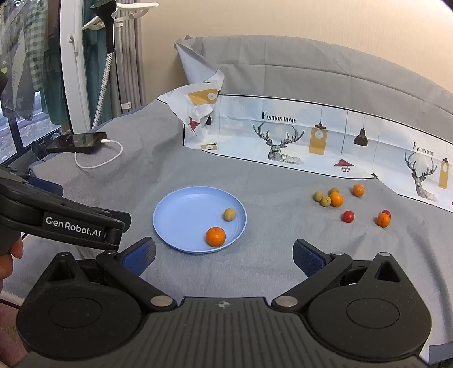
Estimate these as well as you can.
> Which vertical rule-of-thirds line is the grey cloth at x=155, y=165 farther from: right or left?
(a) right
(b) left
a
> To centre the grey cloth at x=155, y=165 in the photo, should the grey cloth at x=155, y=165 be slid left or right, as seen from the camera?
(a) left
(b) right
b
